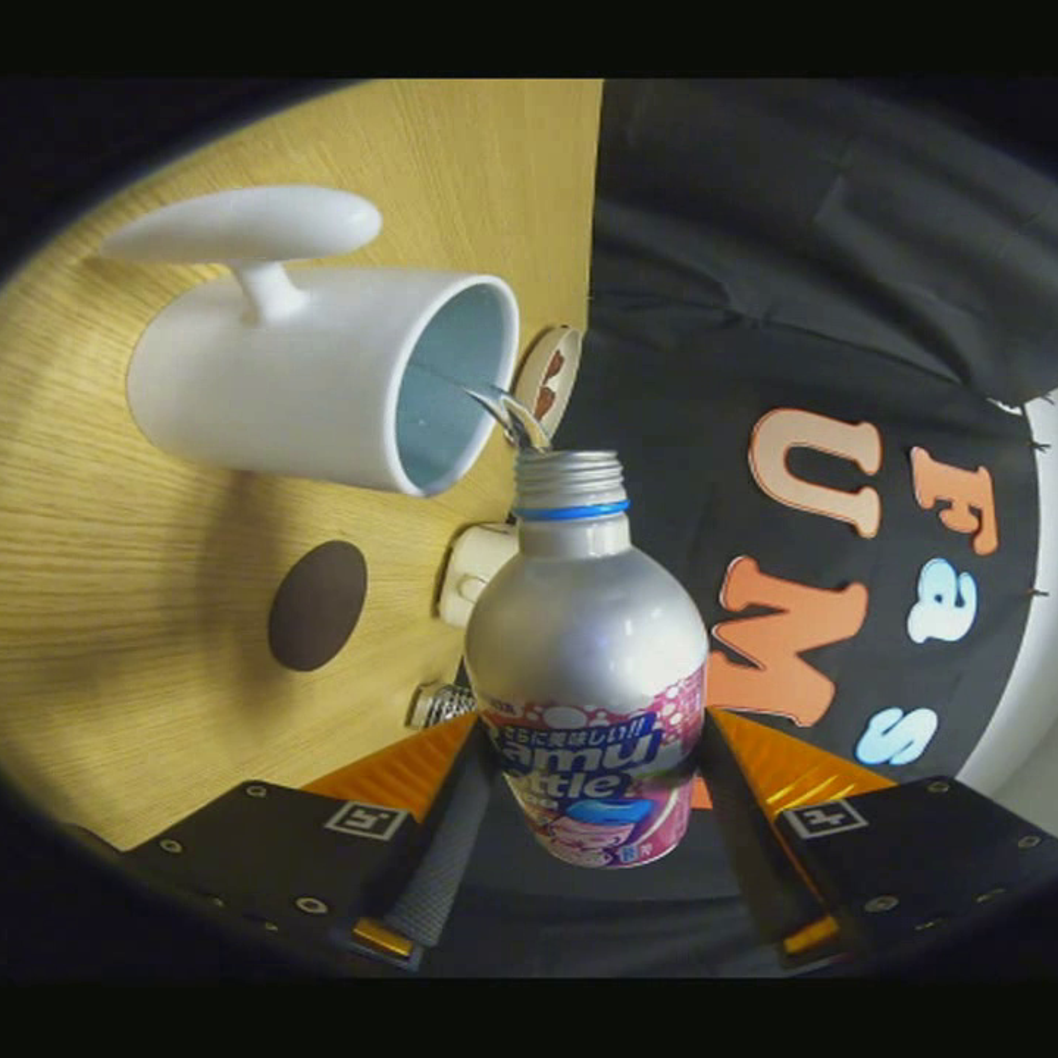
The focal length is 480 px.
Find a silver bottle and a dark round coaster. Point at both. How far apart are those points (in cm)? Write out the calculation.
Silver bottle: pixel (587, 647), depth: about 10.3 cm
Dark round coaster: pixel (318, 604), depth: about 26.0 cm
Difference in the image plane: about 16.4 cm
Depth difference = 26.0 - 10.3 = 15.7 cm
Total distance = sqrt(difference in the image plane^2 + depth difference^2) = sqrt(16.4^2 + 15.7^2) = 22.7 cm
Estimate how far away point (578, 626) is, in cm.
10.4
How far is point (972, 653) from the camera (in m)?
0.775
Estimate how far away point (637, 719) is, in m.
0.106
